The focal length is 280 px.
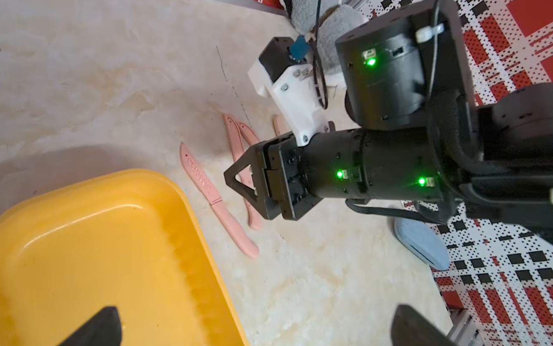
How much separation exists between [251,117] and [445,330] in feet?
1.806

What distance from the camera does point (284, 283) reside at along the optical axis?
403mm

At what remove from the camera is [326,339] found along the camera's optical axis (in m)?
0.415

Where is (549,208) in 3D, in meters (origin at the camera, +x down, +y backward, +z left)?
(0.016, -0.157, -0.140)

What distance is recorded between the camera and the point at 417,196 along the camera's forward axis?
20.7 cm

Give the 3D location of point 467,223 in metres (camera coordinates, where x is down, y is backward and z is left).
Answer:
(0.100, -0.650, -0.409)

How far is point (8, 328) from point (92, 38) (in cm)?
30.2

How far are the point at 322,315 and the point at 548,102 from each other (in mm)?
353

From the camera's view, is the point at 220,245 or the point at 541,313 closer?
the point at 220,245

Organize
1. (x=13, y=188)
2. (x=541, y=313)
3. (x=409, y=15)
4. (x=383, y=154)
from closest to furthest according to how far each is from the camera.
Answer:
(x=409, y=15)
(x=383, y=154)
(x=13, y=188)
(x=541, y=313)

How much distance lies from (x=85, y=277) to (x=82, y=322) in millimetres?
36

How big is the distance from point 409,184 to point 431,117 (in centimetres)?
4.8

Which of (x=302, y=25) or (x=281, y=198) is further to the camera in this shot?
(x=302, y=25)

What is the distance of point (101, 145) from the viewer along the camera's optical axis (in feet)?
1.000

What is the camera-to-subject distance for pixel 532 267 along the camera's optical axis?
23.11 inches

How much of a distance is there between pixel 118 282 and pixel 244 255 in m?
0.153

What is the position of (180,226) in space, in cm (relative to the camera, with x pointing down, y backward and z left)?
(5.4, -30.1, 10.5)

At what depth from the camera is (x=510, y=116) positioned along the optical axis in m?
0.182

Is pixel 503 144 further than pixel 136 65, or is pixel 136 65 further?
pixel 136 65

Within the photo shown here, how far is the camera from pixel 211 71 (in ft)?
1.445

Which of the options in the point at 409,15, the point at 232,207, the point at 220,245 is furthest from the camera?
the point at 232,207

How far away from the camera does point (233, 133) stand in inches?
16.77

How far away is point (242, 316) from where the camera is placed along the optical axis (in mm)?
350
